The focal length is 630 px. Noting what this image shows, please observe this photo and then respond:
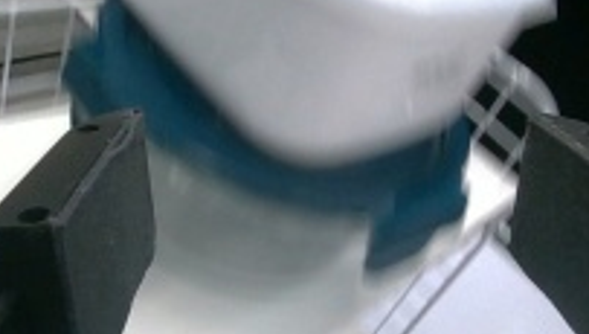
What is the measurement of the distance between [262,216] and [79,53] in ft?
0.257

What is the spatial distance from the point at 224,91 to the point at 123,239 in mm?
104

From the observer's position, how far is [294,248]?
21.4 cm

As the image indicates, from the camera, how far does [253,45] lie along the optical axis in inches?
7.09

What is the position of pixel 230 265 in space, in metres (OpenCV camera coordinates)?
(-0.023, 0.036, 0.229)

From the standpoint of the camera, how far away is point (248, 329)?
22.7 centimetres

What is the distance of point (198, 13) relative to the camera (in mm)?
192

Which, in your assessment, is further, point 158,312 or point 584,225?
point 158,312

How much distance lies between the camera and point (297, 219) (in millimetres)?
197

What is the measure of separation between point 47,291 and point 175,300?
0.499 feet

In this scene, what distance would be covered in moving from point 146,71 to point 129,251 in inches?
4.54

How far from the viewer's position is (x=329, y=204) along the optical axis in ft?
0.631

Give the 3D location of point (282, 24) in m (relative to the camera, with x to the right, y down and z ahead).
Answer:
(-0.003, -0.038, 0.171)

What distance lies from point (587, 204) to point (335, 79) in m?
0.094

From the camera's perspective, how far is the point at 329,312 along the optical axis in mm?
245

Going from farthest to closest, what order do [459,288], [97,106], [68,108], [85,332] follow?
[459,288]
[68,108]
[97,106]
[85,332]

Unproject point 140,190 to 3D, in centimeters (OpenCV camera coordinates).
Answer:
(-2.6, 0.4, 10.5)

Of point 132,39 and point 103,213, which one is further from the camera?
point 132,39

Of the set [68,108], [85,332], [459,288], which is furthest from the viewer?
[459,288]

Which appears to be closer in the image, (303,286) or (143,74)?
(143,74)

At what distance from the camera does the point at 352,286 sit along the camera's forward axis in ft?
0.838

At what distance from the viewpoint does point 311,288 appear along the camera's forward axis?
0.248m
